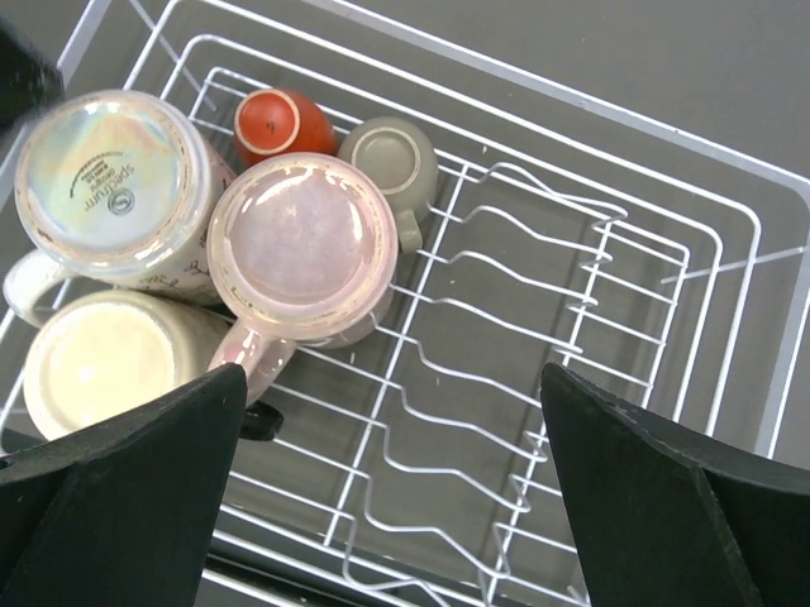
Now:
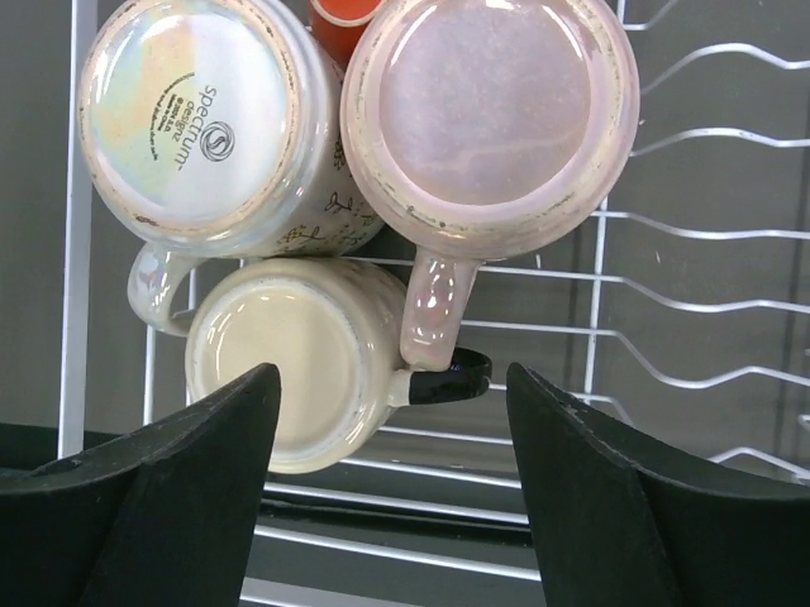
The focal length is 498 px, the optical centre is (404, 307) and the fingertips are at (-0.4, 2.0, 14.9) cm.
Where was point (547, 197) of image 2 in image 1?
[318, 309]
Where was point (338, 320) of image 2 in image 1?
[166, 349]
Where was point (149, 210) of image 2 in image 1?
[51, 229]
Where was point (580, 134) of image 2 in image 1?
[348, 279]
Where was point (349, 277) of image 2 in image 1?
[187, 321]
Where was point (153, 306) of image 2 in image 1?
[22, 296]
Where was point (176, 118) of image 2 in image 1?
[98, 176]
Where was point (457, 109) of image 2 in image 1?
[286, 238]
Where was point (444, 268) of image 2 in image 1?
[250, 334]
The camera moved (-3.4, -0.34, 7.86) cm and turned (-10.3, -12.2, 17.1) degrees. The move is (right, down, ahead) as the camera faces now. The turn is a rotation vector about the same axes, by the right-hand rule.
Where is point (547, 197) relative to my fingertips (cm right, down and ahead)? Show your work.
In image 1: (318, 309)
Lens distortion: small
Without the rotation = (318, 309) rotated by (10.3, 12.2, -17.1) degrees = (414, 230)
Disparity in x = 414 - 547 = -133 px
Pixels from centre = 414 - 404 = 10 px
Depth = (focal length * move right - pixels from centre * move ahead) / disparity = (498 * (-3.4) - 10 * 7.86) / (-133) = (-1693.2 - 78.6) / (-133) = -1771.8 / (-133) = 13.3 cm
Right of the camera = (x - centre x) * depth / focal length = (547 - 404) * 13.3 / 498 = 3.8 cm
Down from the camera = (y - centre y) * depth / focal length = (197 - 307) * 13.3 / 498 = -2.9 cm
Offset = (right, down, depth) - fingertips = (3.8, -2.9, 13.3) - (-0.4, 2.0, 14.9) = (4.2, -4.9, -1.6) cm
Would closing now pinch that exact spot? no
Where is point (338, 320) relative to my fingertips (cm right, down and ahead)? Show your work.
In image 1: (166, 349)
Lens distortion: small
Without the rotation = (166, 349) rotated by (10.3, 12.2, -17.1) degrees = (294, 308)
Disparity in x = 294 - 338 = -44 px
Pixels from centre = 294 - 404 = -110 px
Depth = (focal length * move right - pixels from centre * move ahead) / disparity = (498 * (-3.4) - (-110) * 7.86) / (-44) = (-1693.2 - (-864.6)) / (-44) = -828.6 / (-44) = 18.8 cm
Right of the camera = (x - centre x) * depth / focal length = (338 - 404) * 18.8 / 498 = -2.5 cm
Down from the camera = (y - centre y) * depth / focal length = (320 - 307) * 18.8 / 498 = 0.5 cm
Offset = (right, down, depth) - fingertips = (-2.5, 0.5, 18.8) - (-0.4, 2.0, 14.9) = (-2.1, -1.5, 3.9) cm
Would closing now pinch that exact spot? no
